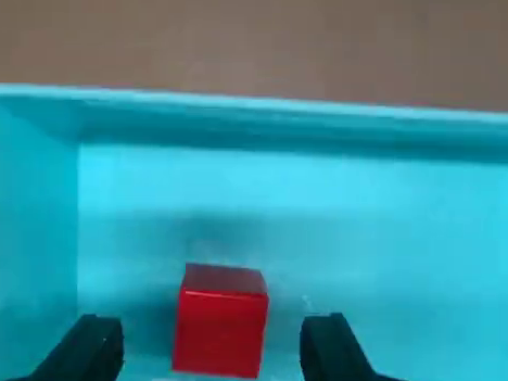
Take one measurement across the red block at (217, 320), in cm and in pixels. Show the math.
Physical size ≈ 4.4 cm
Opposite edges: (176, 316), (265, 326)
Size in the image = √((265 − 176)² + (326 − 316)²) = 90 px
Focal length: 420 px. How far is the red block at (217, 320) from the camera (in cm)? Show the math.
Depth = focal length × physical size ÷ size in the image = 420 × 4.4 ÷ 90 = 20.5 cm
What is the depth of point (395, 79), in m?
0.269
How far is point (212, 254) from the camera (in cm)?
27.5
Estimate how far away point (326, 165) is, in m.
0.272
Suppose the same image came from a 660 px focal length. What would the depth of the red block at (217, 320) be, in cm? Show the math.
Depth = focal length × physical size ÷ size in the image = 660 × 4.4 ÷ 90 = 32.3 cm
